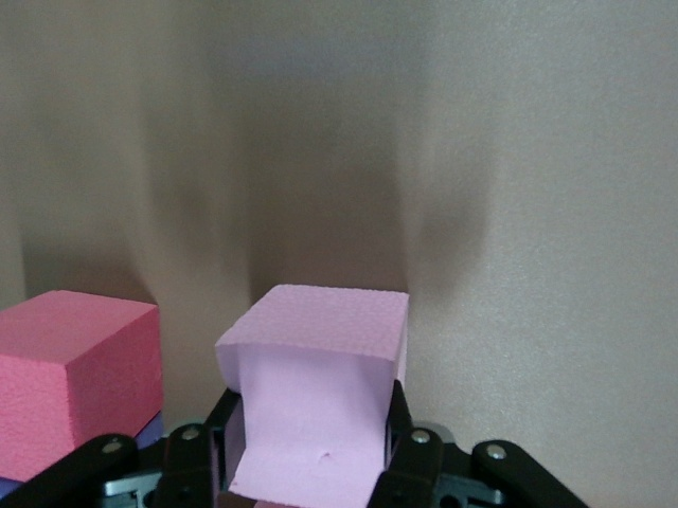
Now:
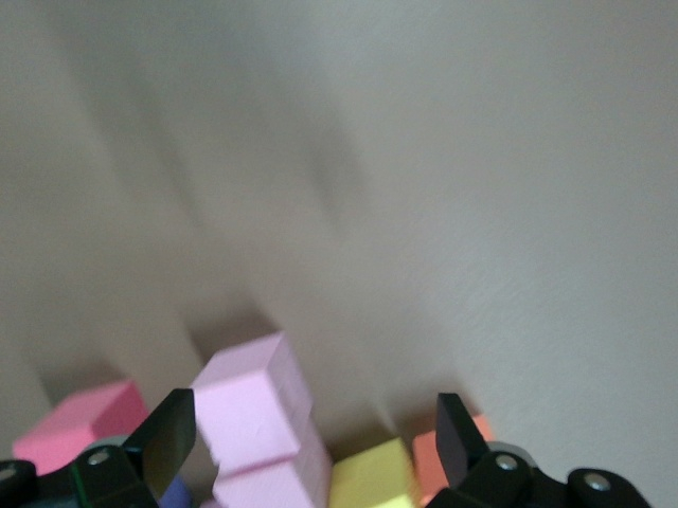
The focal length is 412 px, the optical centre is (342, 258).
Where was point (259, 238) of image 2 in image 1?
[472, 169]
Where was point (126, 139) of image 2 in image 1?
out of view
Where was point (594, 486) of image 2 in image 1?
on the gripper
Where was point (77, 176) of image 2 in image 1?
out of view
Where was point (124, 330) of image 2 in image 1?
[175, 227]
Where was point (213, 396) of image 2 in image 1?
[307, 418]
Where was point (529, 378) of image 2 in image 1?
out of view
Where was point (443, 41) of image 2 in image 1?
out of view
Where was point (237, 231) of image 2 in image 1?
[441, 141]
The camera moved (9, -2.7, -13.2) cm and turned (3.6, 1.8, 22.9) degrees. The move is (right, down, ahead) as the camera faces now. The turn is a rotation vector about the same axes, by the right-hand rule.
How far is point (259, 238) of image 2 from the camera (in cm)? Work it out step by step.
In image 1: (472, 169)
Lens distortion: small
Corrected for the turn = (472, 169) rotated by (-3.6, -1.8, -22.9) degrees = (418, 156)
Disparity in x = 418 - 259 = 159 px
Pixels from centre = 418 - 342 = 76 px
Depth = (focal length * move right - pixels from centre * move ahead) / disparity = (412 * 9 - 76 * (-13.2)) / 159 = (3708 - (-1003.2)) / 159 = 4711.2 / 159 = 29.6 cm
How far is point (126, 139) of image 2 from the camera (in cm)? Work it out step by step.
In image 1: out of view, so can't triangulate
Depth: about 28.4 cm
